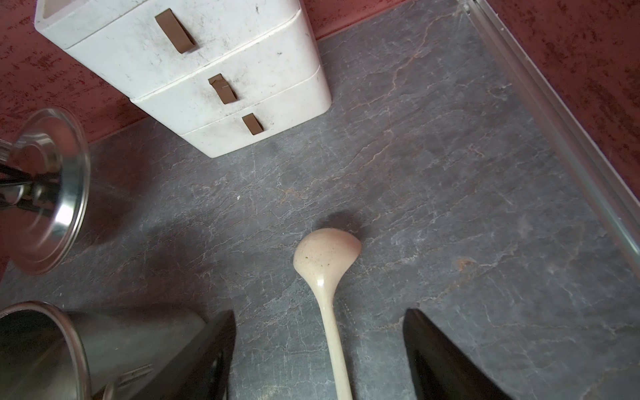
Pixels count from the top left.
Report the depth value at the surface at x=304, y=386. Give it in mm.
about 273 mm
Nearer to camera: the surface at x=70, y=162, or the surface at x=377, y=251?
the surface at x=377, y=251
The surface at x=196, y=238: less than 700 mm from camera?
yes
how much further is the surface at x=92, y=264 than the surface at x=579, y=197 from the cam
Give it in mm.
about 201 mm
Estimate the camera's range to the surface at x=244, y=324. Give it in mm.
about 320 mm
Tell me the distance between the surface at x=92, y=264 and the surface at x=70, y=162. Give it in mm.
about 210 mm
